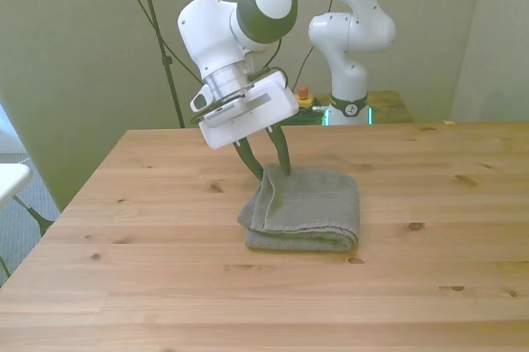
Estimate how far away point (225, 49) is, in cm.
65.3
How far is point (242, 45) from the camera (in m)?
0.68
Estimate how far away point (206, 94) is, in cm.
67.7
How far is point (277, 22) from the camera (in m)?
0.60
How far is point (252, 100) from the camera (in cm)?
67.3
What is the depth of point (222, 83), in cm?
65.3
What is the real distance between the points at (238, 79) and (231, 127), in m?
0.10
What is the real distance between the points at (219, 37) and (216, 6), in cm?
6.3
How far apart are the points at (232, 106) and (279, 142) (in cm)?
10.7
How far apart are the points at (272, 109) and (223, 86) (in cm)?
9.3
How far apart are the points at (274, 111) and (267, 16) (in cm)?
15.7
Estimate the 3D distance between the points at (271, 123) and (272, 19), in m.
0.18
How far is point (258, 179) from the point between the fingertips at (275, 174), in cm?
3.3
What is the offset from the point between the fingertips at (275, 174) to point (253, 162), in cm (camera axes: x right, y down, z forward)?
-4.3, -2.4, 0.3
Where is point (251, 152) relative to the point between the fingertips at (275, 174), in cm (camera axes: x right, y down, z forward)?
-4.7, -4.2, 0.8
